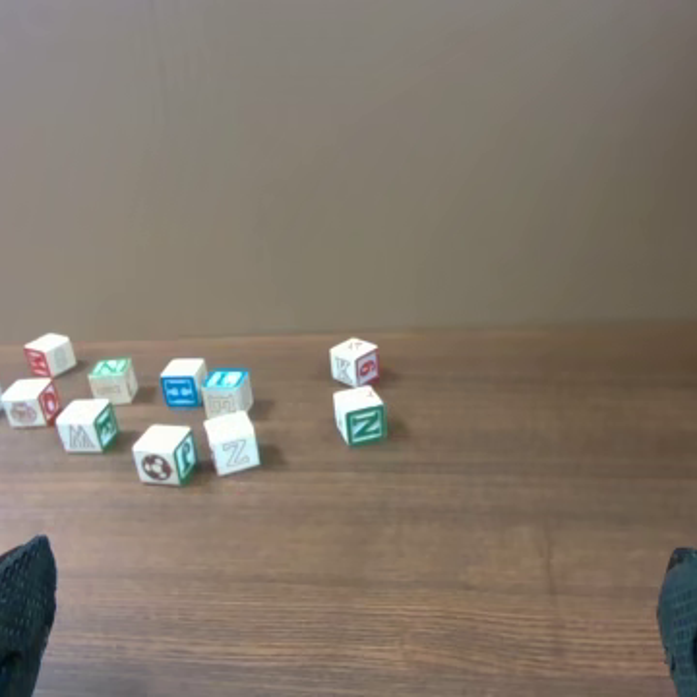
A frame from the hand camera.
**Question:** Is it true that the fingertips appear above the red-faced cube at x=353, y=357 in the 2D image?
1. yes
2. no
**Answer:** 2. no

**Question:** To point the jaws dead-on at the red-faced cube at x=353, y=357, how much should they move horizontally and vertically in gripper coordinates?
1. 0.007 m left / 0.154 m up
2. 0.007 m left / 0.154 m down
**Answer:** 2. 0.007 m left / 0.154 m down

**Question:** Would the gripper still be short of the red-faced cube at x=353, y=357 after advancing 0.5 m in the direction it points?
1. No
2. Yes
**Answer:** 1. No

